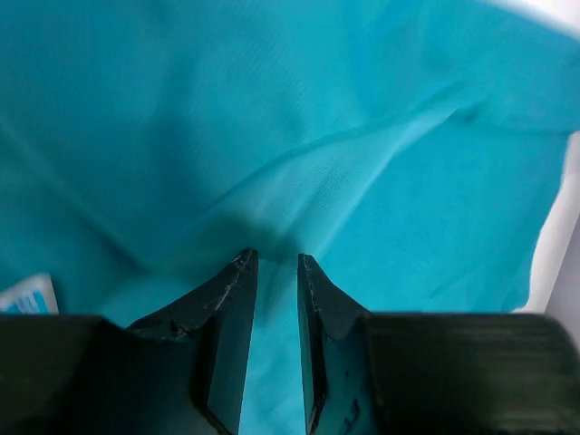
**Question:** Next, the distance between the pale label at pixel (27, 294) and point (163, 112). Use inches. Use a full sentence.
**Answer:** The straight-line distance between the pale label at pixel (27, 294) and point (163, 112) is 2.9 inches.

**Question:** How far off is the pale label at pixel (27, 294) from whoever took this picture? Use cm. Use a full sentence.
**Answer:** In camera coordinates, the pale label at pixel (27, 294) has a depth of 11.3 centimetres.

